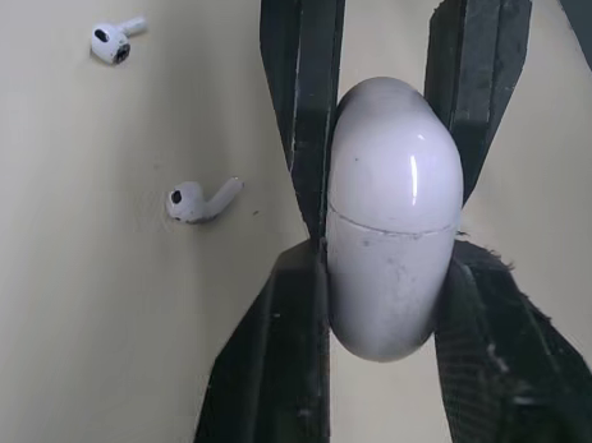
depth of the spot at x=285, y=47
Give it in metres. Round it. About 0.09 m from the camera.
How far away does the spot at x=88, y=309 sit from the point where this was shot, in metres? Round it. 0.19 m.
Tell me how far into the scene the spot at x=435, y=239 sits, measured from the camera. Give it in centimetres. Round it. Roughly 7 cm from the viewpoint.
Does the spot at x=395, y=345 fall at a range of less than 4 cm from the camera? No.
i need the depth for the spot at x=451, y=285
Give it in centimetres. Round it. Looks like 7 cm.
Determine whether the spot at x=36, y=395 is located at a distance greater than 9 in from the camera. No.
